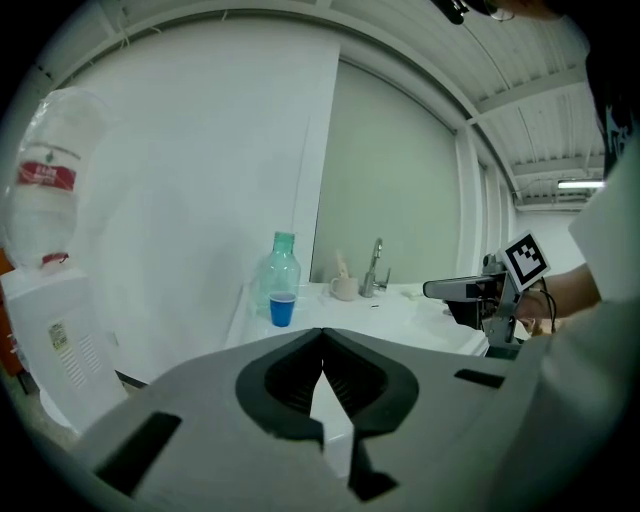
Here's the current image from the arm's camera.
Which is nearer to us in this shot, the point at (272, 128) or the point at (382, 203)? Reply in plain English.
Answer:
Looking at the point at (272, 128) and the point at (382, 203), what sits nearer the lens is the point at (272, 128).
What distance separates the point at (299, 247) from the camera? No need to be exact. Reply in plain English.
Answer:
From where the picture was taken, the point at (299, 247) is about 60 cm away.
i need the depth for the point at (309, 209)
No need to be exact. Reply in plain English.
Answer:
In camera coordinates, the point at (309, 209) has a depth of 60 cm.
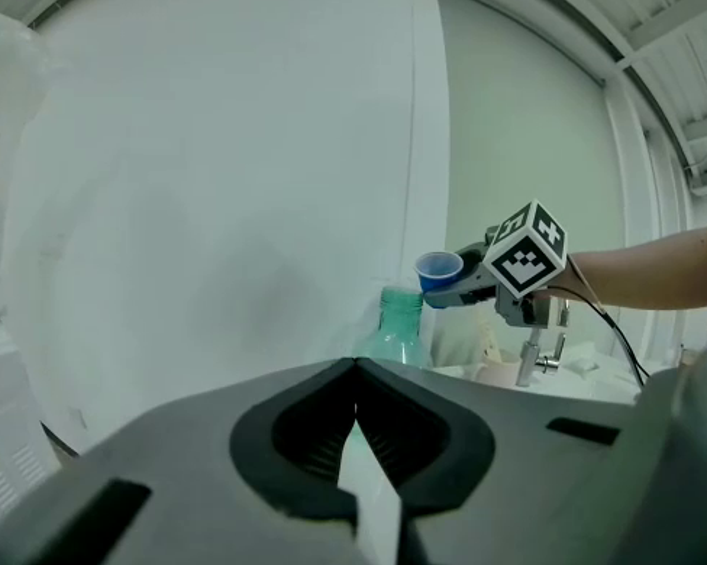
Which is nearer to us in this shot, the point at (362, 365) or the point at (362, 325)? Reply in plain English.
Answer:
Looking at the point at (362, 365) and the point at (362, 325), what sits nearer the lens is the point at (362, 365).
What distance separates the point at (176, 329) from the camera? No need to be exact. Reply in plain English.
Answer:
From where the picture was taken, the point at (176, 329) is about 41 cm away.
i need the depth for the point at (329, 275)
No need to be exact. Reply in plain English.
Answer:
In camera coordinates, the point at (329, 275) has a depth of 43 cm.
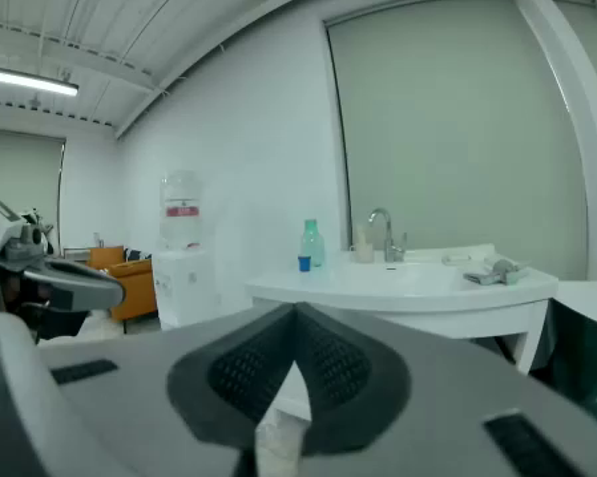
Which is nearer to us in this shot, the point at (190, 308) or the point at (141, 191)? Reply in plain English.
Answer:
Looking at the point at (190, 308) and the point at (141, 191), what sits nearer the lens is the point at (190, 308).
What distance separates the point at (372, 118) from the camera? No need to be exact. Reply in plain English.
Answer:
From where the picture was taken, the point at (372, 118) is about 105 cm away.
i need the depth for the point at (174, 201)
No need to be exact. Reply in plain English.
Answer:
In camera coordinates, the point at (174, 201) has a depth of 105 cm.
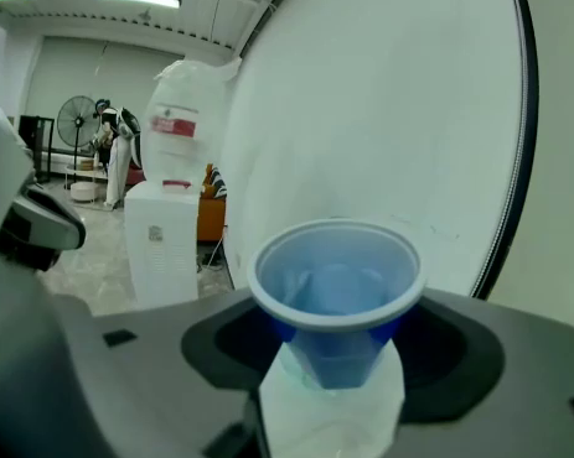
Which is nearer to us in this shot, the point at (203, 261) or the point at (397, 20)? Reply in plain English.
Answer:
Looking at the point at (203, 261) and the point at (397, 20), what sits nearer the lens is the point at (397, 20).
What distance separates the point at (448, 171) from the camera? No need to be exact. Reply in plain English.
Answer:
From where the picture was taken, the point at (448, 171) is about 18 cm away.
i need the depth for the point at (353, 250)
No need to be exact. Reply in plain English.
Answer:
In camera coordinates, the point at (353, 250) has a depth of 10 cm.
